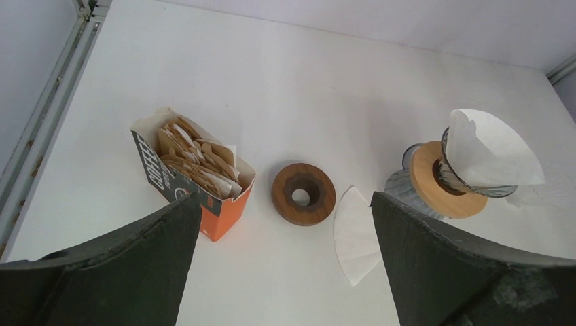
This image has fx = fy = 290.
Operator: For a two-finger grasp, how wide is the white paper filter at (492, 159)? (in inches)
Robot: 4.2 in
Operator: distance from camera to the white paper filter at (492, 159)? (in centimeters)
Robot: 33.0 cm
